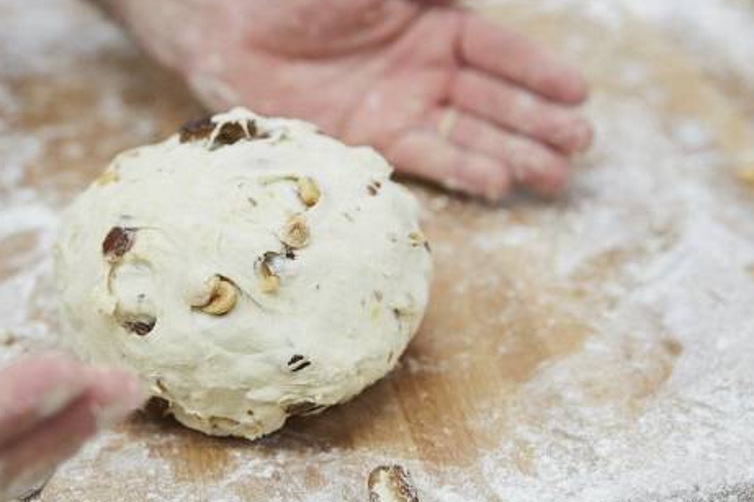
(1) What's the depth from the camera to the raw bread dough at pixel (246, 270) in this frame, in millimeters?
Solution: Approximately 703 mm.
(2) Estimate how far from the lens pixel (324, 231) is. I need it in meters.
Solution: 0.719 m.
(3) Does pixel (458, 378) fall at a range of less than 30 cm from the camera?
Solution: No.
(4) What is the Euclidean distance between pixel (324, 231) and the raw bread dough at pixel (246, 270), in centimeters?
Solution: Straight line: 4.2 cm.
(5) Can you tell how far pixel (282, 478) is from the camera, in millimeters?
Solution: I'd estimate 710 mm.
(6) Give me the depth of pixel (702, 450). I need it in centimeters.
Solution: I'd estimate 71.4 cm.
